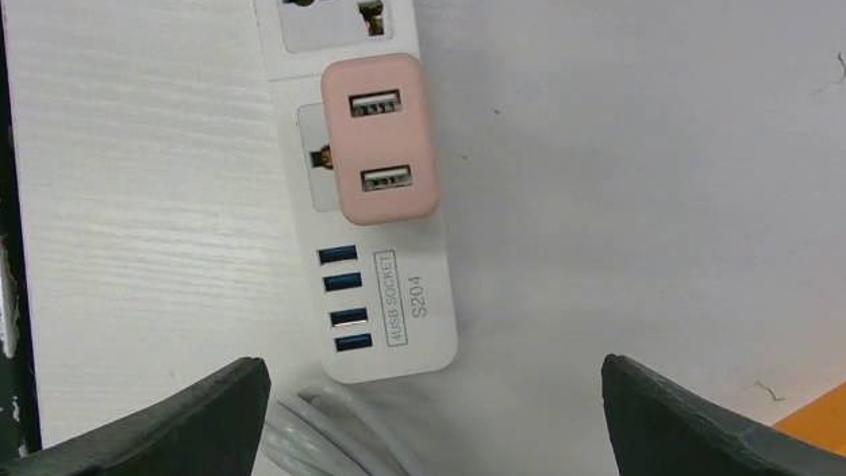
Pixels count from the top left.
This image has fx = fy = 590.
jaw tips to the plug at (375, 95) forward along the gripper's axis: 1.8 in.
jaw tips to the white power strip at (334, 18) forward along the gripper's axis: 3.8 in.
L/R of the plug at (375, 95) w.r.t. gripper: Left.
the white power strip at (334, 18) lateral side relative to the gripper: Left.
